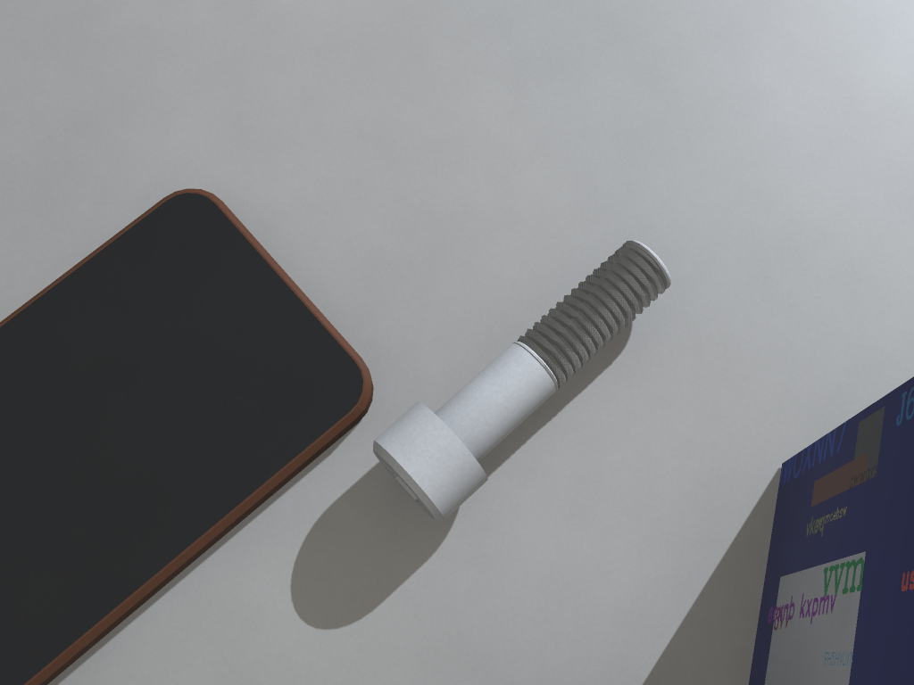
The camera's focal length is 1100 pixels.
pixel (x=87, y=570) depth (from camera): 25 cm.
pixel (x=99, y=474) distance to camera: 26 cm.
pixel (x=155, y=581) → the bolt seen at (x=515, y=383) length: 10 cm.
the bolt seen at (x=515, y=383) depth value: 25 cm.
